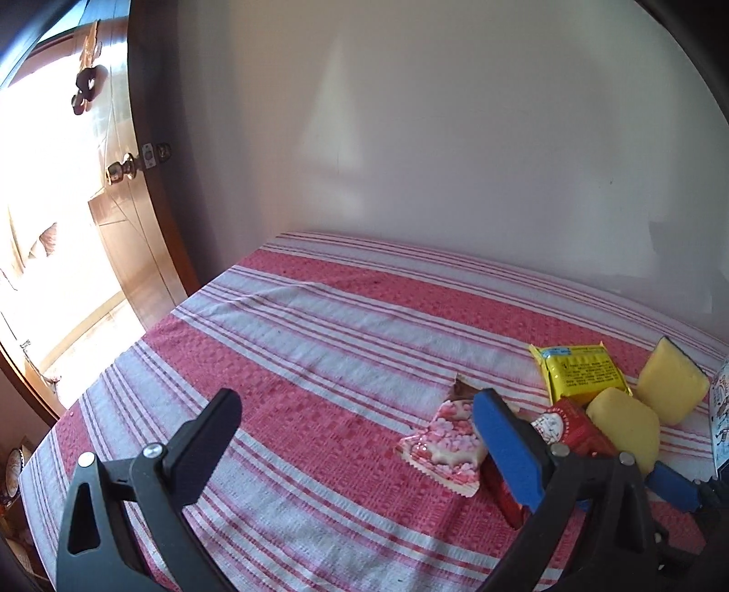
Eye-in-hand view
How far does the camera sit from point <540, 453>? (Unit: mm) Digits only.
62

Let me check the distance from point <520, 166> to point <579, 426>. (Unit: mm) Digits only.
272

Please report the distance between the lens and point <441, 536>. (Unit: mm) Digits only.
103

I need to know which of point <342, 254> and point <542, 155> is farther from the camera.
point <342, 254>

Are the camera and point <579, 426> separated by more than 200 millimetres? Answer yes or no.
no

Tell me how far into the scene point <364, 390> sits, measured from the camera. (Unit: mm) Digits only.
188

